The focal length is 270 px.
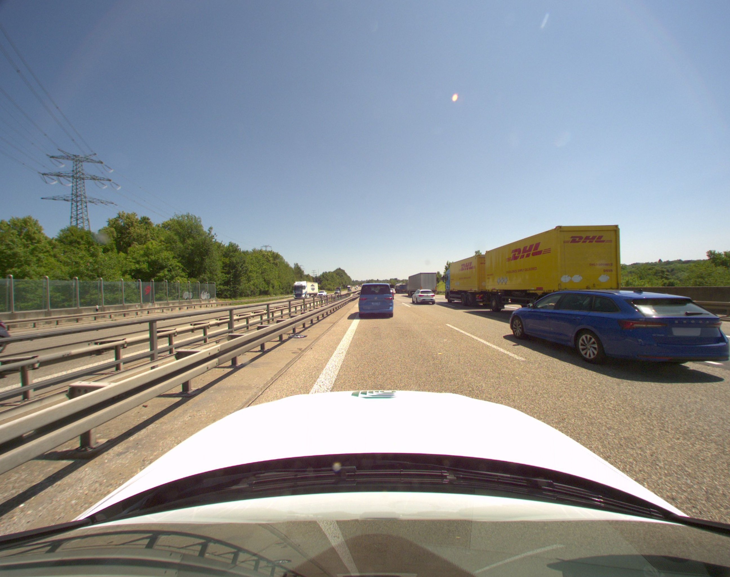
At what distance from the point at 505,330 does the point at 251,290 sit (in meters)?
61.4

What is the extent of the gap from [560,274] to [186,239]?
4521 centimetres

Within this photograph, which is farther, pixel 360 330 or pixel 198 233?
pixel 198 233

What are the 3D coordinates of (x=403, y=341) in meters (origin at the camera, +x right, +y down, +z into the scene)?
(0.97, 1.55, 7.89)

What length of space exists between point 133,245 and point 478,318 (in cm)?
5003

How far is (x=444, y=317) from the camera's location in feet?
47.5

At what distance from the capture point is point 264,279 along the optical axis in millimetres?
68581

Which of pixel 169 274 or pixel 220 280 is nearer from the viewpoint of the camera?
pixel 169 274

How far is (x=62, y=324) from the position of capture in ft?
35.4

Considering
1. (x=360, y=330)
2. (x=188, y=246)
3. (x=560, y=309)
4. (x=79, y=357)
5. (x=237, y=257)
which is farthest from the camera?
(x=237, y=257)

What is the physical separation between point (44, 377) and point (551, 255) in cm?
1597

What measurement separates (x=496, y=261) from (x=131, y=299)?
118 ft

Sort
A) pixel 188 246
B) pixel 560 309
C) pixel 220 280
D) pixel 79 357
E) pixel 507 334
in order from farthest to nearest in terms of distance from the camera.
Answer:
pixel 220 280 → pixel 188 246 → pixel 507 334 → pixel 560 309 → pixel 79 357

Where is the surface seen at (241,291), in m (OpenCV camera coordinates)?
(-26.03, 0.88, 55.44)

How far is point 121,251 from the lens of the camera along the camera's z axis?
41603 millimetres

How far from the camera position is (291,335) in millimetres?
8711

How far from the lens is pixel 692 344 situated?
4.23 metres

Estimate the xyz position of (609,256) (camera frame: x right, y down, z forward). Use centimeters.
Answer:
(974, -123, 1113)

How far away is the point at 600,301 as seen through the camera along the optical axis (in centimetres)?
550

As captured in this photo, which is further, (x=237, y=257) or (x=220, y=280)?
(x=237, y=257)

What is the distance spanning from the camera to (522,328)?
26.2 ft

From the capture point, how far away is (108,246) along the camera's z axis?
38013 mm

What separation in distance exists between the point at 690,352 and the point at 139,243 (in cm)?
5701
